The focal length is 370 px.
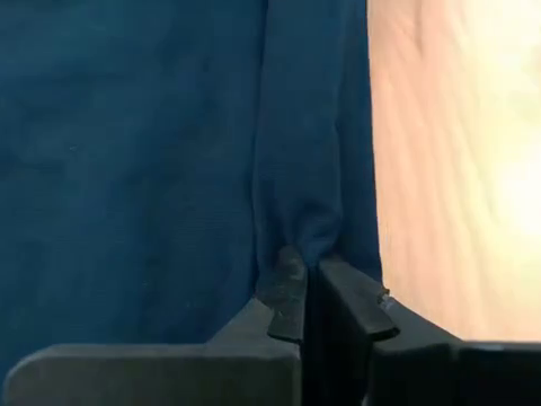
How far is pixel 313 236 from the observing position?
116 millimetres

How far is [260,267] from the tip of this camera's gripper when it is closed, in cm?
1.5

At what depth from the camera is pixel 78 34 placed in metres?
0.146

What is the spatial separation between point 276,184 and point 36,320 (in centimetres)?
8.8

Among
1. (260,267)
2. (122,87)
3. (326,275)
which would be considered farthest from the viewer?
(122,87)

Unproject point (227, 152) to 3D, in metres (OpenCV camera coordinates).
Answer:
(-0.016, -0.018, 0.134)

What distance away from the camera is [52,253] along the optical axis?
121mm

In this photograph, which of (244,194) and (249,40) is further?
(249,40)

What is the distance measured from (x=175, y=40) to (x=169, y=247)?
0.278 feet

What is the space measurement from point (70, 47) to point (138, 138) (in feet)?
0.161

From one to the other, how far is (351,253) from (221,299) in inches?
1.74

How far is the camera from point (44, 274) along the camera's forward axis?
0.118 meters

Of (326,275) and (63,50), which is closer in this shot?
(326,275)

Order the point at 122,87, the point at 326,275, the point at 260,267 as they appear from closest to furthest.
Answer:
the point at 326,275 → the point at 260,267 → the point at 122,87

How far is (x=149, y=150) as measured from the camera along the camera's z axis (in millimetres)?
133

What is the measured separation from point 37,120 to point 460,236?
0.520ft

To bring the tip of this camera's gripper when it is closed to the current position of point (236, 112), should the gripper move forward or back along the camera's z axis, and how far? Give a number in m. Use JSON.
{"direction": "forward", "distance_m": 0.031}

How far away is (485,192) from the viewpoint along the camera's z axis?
132mm

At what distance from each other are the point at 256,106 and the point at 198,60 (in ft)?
0.103

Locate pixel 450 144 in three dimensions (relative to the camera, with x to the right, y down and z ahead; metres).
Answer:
(0.069, -0.022, 0.139)

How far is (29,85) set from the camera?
0.137 meters

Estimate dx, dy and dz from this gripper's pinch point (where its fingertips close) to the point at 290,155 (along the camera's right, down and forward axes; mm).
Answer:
(-4, -37, 17)

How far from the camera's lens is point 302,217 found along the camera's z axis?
0.390ft

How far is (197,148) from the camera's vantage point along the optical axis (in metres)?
0.135

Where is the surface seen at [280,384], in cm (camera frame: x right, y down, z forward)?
(0.1, 1.8, 3.6)

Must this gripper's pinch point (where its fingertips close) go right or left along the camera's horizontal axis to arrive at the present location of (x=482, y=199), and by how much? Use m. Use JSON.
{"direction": "right", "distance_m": 0.067}

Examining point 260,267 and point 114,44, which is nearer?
point 260,267
